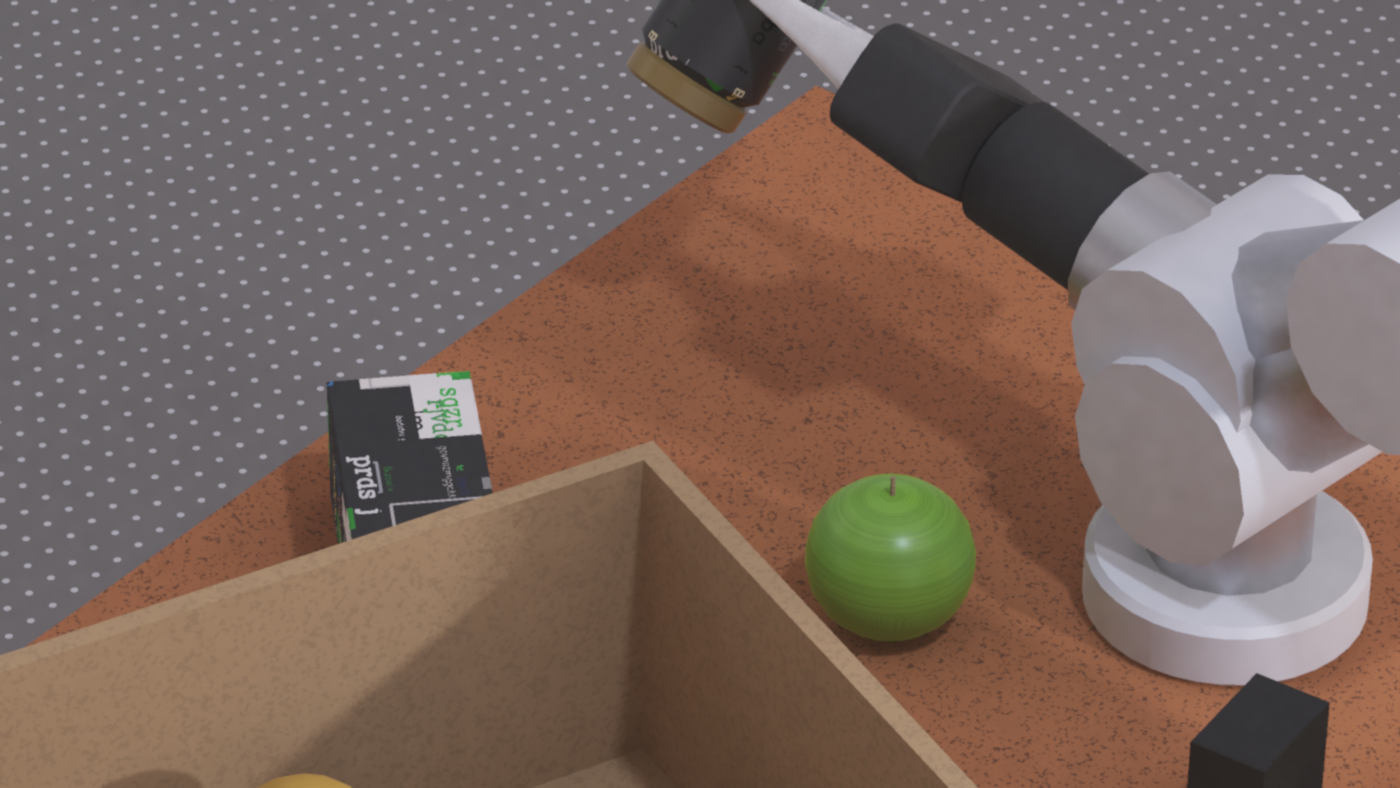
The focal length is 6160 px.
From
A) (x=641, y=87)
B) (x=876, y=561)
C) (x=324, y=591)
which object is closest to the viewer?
(x=324, y=591)

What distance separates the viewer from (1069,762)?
9.377 feet

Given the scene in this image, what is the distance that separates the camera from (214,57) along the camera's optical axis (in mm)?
4617

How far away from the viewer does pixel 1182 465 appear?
9.340 feet

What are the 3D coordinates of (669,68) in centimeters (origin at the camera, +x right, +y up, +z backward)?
(-1.5, 15.8, -299.7)

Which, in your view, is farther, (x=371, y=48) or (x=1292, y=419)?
(x=371, y=48)

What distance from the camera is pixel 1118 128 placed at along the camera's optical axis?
455.0 cm

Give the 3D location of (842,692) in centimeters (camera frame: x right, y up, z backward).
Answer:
(6.1, -12.8, -264.4)

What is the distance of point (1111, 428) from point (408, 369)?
147.8cm

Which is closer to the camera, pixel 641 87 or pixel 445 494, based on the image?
pixel 445 494

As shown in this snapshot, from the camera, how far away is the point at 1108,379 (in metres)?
2.859

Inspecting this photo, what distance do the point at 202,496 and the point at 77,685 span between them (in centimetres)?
151.8

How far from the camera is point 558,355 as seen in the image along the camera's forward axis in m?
3.116

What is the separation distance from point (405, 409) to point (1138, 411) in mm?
360

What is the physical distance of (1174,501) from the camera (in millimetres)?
2862

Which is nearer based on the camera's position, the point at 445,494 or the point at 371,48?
the point at 445,494

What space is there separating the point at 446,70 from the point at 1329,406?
1925 millimetres

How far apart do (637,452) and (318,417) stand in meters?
1.503

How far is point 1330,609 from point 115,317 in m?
1.617

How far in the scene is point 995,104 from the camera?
9.526 ft

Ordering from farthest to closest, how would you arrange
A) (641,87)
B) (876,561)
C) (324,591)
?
(641,87) > (876,561) > (324,591)

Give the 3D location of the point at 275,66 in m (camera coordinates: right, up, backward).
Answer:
(-0.317, 0.245, -4.608)

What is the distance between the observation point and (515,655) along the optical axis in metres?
2.785
